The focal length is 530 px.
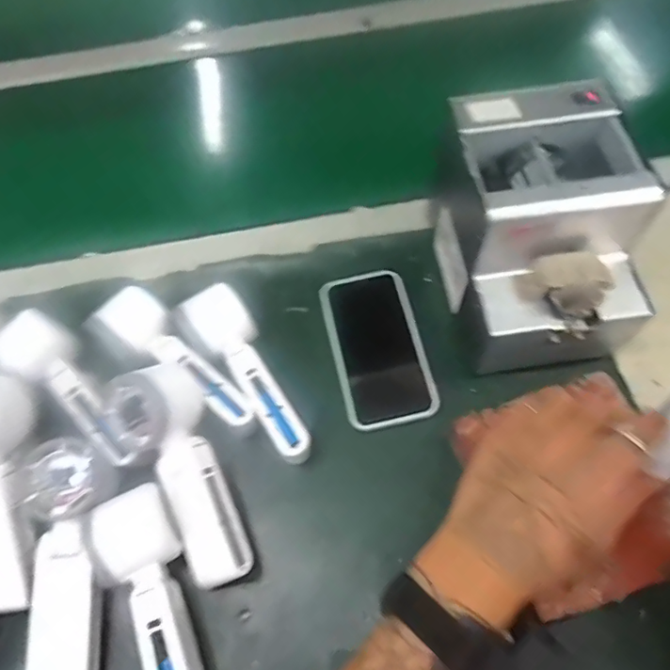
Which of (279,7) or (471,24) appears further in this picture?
(279,7)

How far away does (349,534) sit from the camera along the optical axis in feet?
1.331

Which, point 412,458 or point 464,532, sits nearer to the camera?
point 464,532

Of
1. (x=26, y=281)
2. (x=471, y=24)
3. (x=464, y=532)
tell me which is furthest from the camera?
(x=471, y=24)

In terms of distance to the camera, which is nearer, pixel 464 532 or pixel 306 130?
pixel 464 532

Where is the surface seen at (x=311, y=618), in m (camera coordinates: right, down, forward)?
(-0.017, 0.206, 0.387)

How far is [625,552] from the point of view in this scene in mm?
357

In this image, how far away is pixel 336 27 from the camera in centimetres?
70.8

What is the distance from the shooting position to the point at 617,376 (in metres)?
0.457

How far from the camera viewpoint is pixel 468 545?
31.2cm

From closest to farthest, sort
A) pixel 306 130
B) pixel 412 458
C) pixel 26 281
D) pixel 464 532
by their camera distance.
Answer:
pixel 464 532, pixel 412 458, pixel 26 281, pixel 306 130

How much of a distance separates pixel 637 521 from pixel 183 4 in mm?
1317

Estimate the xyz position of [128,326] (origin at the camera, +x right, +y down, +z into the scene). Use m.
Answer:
(-0.171, -0.007, 0.442)

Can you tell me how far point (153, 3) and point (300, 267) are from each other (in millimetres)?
1022

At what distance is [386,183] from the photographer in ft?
2.615

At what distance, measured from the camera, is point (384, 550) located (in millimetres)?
398

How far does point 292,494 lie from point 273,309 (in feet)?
0.558

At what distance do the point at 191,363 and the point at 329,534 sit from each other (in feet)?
0.563

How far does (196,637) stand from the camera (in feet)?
1.231

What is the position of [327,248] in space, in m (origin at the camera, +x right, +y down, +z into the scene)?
(-0.007, -0.084, 0.520)

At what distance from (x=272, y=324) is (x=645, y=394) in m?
0.328

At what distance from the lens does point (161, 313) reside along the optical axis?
0.455m

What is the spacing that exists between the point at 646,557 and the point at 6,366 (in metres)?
0.492
